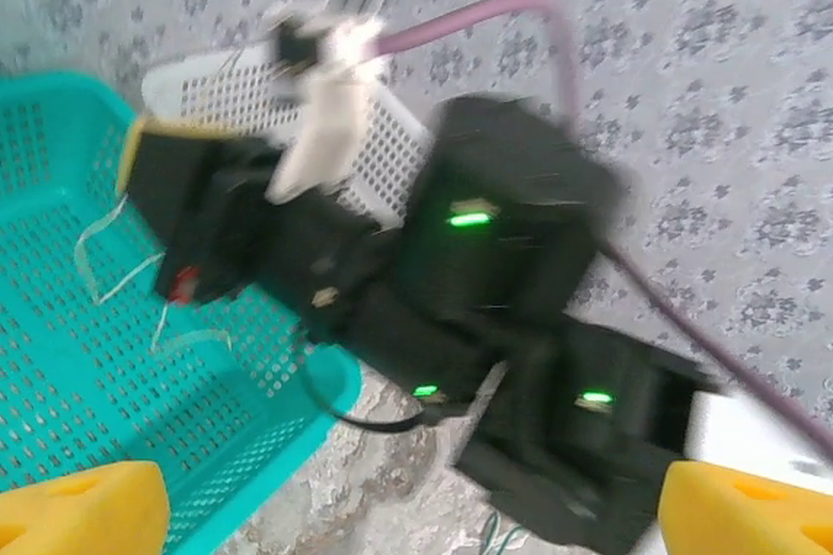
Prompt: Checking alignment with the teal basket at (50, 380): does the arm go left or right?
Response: Left.

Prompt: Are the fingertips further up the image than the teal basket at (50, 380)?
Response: No.

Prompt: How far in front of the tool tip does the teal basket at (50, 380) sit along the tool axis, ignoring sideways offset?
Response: 10.8 in.

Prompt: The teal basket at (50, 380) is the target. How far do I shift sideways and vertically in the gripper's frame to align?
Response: 10.5 in left, then 7.0 in down.

